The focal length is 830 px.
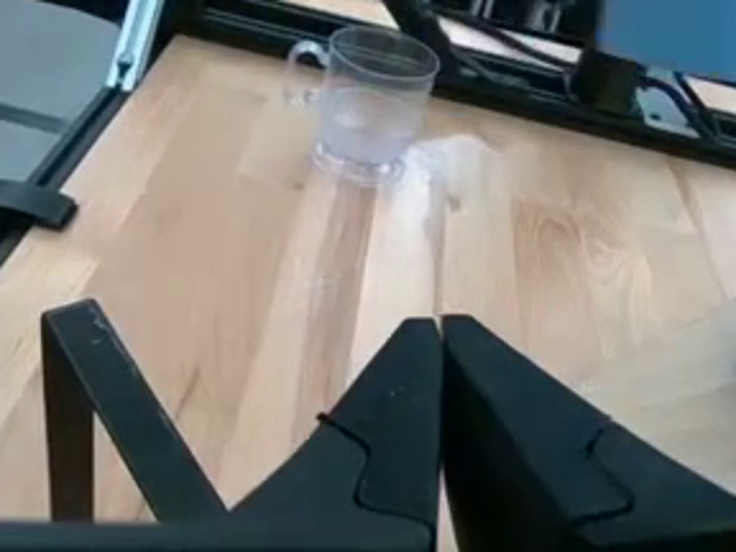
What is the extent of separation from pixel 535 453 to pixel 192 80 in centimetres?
58.1

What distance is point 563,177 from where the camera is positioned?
0.617m

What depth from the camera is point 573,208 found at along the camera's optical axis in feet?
1.929

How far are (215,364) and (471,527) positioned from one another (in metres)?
0.326

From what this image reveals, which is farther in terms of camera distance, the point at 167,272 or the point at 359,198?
the point at 359,198

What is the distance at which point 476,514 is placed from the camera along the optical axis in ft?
0.278

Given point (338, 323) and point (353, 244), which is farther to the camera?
point (353, 244)

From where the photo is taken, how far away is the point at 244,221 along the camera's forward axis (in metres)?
0.491

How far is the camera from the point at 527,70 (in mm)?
710

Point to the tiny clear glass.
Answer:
(374, 98)

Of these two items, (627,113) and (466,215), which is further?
(627,113)

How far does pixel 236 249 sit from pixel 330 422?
40.4cm

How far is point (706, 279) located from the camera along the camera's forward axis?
1.813ft

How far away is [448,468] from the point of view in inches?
3.59

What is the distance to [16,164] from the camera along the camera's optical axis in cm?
182.6

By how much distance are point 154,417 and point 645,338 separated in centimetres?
39.6

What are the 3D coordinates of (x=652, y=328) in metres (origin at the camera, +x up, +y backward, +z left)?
(-0.031, -0.501, -0.170)

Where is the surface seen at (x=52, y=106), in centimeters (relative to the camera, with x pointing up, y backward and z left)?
(42.8, -204.0, 79.4)
